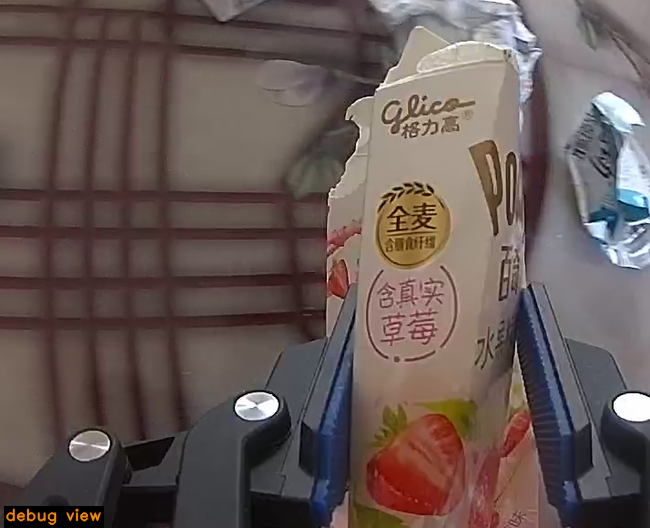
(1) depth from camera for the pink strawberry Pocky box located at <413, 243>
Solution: ~8.9 cm.
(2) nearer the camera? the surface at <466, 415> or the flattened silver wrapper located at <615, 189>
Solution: The surface at <466, 415>.
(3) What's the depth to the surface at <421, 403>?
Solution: ~8.6 cm.
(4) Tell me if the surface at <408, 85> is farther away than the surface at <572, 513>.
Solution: Yes.
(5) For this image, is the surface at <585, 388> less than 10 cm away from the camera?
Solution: Yes.
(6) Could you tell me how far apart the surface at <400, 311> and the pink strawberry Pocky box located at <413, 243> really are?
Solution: ~1.1 cm.
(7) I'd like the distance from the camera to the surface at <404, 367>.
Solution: ~8.8 cm.
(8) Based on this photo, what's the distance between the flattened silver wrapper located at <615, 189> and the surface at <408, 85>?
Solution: ~18.5 cm.
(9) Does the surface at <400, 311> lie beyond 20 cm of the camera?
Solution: No.
